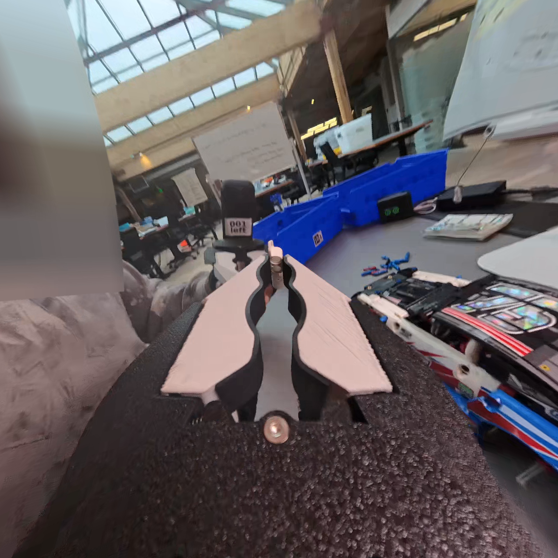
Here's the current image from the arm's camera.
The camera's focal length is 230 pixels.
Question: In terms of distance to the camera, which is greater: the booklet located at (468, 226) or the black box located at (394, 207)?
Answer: black box

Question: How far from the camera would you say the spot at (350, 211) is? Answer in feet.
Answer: 2.0

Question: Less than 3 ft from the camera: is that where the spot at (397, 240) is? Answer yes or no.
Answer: yes

